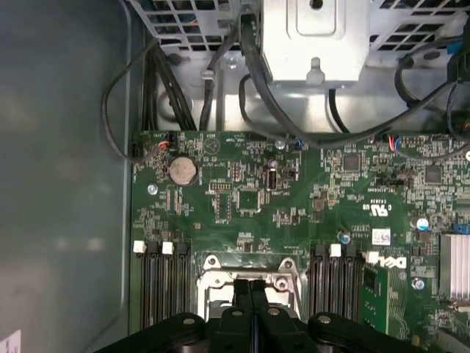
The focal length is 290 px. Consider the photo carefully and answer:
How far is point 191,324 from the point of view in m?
0.107

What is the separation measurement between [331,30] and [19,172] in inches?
5.76

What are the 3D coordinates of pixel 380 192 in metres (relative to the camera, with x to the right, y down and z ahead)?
(0.106, 0.009, 0.209)

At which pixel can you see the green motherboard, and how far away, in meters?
(294, 213), 0.212 meters

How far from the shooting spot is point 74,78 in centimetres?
15.0

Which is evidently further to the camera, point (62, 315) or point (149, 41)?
point (149, 41)

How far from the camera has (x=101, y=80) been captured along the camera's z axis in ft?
0.583

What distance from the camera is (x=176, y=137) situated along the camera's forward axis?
219mm

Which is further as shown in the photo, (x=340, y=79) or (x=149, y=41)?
(x=149, y=41)

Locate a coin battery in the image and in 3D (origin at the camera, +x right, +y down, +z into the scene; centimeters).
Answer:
(182, 171), at (-3.7, -0.6, 21.2)

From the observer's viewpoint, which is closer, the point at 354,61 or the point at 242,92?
the point at 354,61

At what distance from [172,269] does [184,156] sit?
8.3 cm

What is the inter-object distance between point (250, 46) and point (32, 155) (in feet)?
0.367

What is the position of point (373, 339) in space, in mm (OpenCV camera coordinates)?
(46, 52, 95)

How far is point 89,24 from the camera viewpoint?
0.163 metres

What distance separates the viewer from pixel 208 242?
0.216 m

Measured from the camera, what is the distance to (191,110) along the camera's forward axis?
233 mm

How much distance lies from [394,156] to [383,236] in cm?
5.8

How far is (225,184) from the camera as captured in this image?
21.6 centimetres
